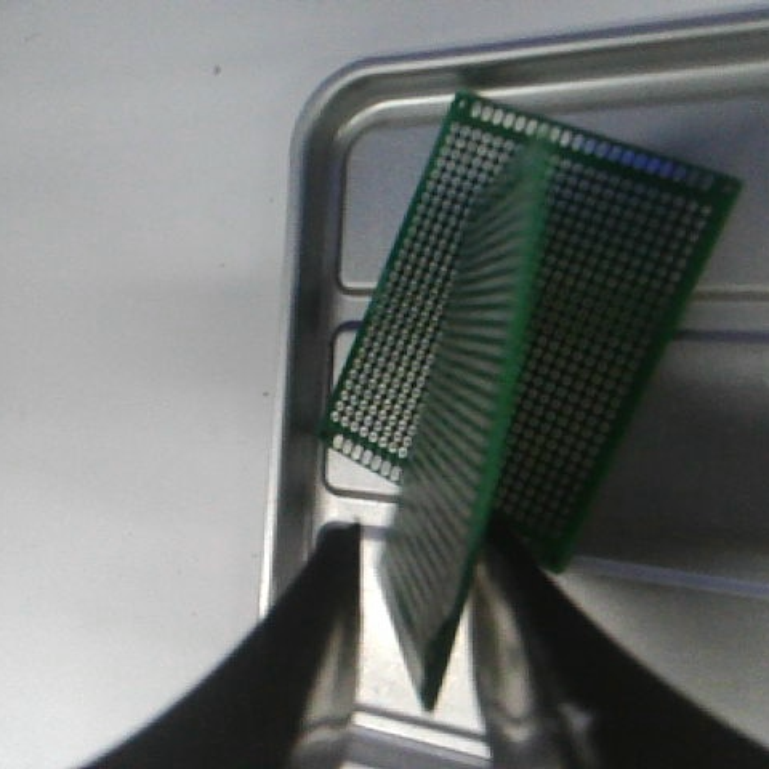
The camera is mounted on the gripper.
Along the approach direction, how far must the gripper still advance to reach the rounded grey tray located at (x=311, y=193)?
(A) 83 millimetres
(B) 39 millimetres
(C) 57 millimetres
A
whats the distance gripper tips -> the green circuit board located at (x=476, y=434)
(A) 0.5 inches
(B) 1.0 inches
B
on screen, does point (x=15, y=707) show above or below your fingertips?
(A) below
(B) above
A
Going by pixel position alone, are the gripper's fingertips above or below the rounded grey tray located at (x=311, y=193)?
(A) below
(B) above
A
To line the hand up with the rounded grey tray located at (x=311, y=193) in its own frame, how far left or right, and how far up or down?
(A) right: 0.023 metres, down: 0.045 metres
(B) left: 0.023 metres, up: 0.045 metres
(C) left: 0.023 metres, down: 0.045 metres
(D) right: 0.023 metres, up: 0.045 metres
B
